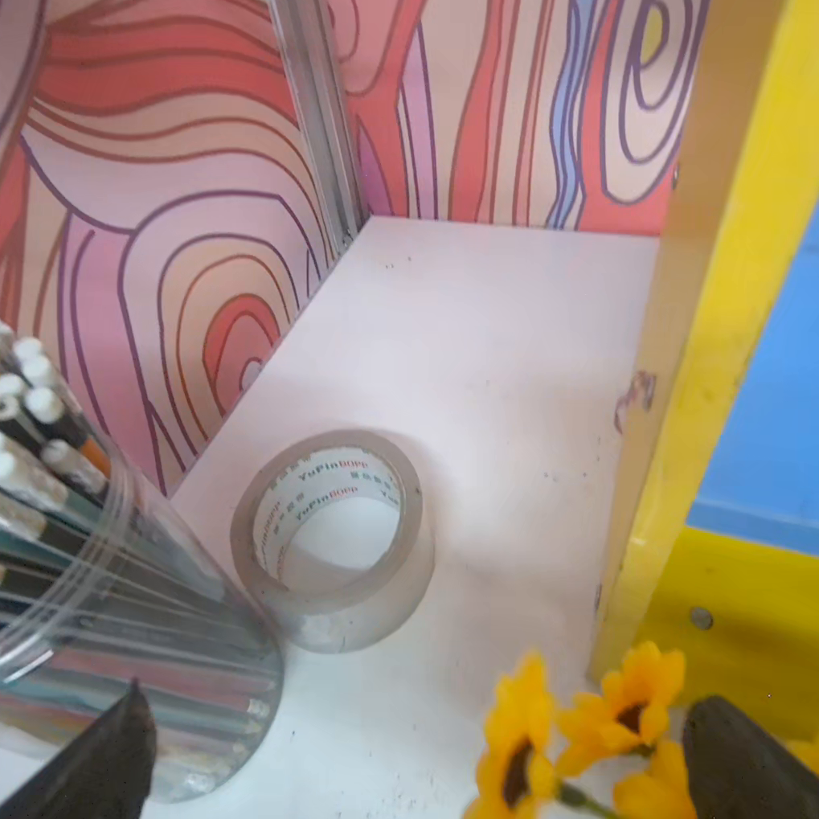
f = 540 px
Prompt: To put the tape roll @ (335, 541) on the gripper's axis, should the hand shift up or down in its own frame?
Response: down

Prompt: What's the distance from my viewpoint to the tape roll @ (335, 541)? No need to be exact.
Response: about 31 centimeters

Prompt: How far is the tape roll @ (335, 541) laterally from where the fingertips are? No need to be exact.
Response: left 5 centimeters

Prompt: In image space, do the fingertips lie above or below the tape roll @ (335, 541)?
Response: below

